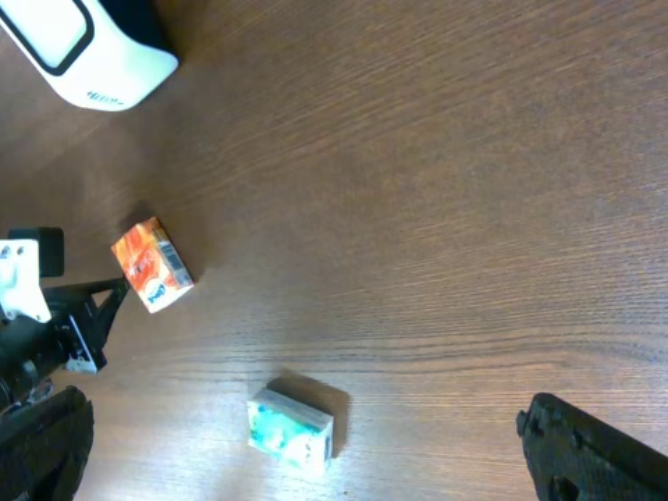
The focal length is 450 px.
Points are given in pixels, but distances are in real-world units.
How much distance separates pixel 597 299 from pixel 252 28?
0.283 metres

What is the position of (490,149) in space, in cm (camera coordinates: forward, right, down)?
(26.8, 9.1, -5.9)

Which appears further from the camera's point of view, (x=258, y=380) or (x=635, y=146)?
(x=258, y=380)

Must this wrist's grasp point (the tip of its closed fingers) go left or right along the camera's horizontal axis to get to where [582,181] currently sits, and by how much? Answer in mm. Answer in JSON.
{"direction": "right", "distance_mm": 140}

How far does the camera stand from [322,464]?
37.6 cm

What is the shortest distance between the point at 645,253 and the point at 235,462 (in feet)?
1.348

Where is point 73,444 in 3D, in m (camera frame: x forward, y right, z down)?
(0.085, -0.051, 0.038)

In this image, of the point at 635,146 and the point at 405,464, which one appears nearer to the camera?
the point at 635,146

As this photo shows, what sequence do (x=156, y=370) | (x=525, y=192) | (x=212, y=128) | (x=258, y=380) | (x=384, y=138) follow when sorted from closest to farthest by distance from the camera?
(x=525, y=192) → (x=384, y=138) → (x=212, y=128) → (x=258, y=380) → (x=156, y=370)

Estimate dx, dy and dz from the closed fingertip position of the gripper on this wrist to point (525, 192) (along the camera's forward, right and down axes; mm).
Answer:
(172, 116, -68)

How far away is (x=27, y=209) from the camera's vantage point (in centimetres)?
51.9

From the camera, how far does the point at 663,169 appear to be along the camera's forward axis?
9.24 inches

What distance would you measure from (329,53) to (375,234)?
124 mm

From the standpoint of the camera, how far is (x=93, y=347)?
1.218ft

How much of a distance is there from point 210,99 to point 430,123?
175mm

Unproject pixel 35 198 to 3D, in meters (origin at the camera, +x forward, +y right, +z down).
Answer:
(0.504, -0.349, -0.061)

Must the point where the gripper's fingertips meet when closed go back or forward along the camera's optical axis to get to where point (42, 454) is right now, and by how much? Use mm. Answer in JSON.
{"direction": "back", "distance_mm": 19}

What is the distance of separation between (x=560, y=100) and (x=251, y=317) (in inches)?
11.11

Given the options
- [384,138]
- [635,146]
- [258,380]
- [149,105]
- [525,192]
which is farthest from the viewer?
[258,380]

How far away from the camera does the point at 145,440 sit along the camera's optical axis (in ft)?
1.772

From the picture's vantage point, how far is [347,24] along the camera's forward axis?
0.284m

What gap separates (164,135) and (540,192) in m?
0.297

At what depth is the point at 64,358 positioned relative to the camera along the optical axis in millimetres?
370

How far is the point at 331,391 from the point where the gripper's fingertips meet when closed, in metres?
0.296

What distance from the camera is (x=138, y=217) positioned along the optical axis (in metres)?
0.429

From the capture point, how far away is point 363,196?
313 millimetres

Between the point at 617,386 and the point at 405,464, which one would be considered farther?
the point at 405,464
